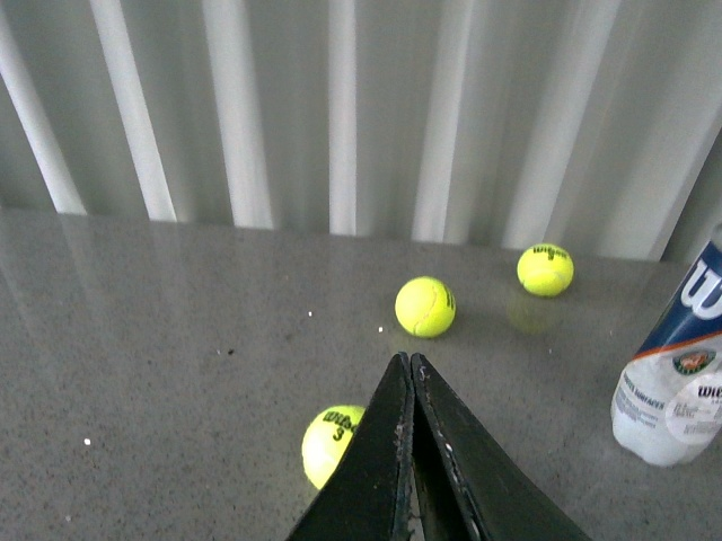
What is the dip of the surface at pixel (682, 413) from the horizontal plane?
85°
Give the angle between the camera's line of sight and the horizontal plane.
33°
